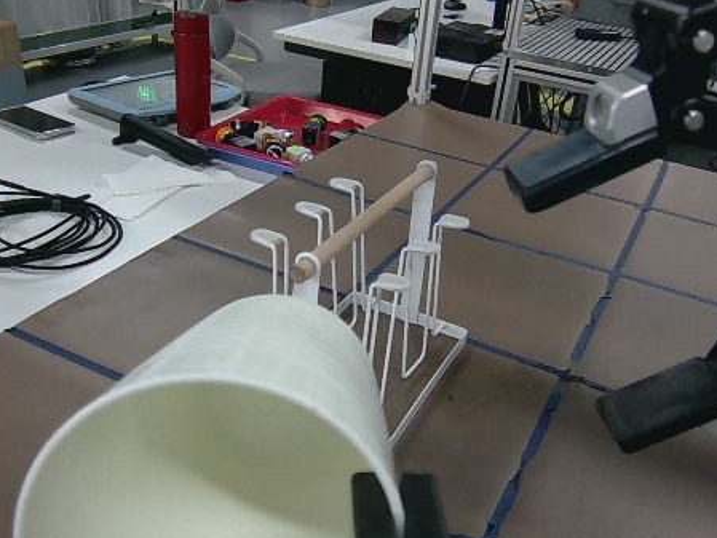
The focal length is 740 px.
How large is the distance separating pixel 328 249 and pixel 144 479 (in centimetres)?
34.2

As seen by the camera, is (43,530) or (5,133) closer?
(43,530)

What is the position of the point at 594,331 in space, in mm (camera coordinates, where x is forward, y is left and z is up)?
(789, -250, -66)

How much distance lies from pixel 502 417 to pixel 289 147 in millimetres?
757

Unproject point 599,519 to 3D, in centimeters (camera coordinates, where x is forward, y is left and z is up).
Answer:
(56.6, -18.2, -18.9)

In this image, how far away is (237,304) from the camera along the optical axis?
20.9 centimetres

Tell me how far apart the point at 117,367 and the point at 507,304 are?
1.360 ft

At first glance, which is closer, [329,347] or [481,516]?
[329,347]

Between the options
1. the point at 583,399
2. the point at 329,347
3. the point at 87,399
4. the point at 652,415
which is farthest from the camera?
the point at 583,399

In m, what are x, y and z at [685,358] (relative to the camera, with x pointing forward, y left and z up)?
(0.762, -0.334, -0.091)

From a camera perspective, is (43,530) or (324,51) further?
(324,51)

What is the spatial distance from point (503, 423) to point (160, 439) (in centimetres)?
49.2

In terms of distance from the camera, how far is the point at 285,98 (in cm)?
150.2

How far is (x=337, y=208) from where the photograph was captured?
99.6 centimetres

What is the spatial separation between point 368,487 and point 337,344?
0.157 ft

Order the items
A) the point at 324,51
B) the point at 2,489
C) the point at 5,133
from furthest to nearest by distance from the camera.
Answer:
the point at 324,51, the point at 5,133, the point at 2,489

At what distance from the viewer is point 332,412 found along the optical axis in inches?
5.62

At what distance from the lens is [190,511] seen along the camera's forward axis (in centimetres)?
19.8

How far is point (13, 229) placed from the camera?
1.01m

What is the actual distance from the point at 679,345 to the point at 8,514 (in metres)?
0.65

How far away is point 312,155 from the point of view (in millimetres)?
1270

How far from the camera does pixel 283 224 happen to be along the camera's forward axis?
3.096ft

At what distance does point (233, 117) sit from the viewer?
1.39 m
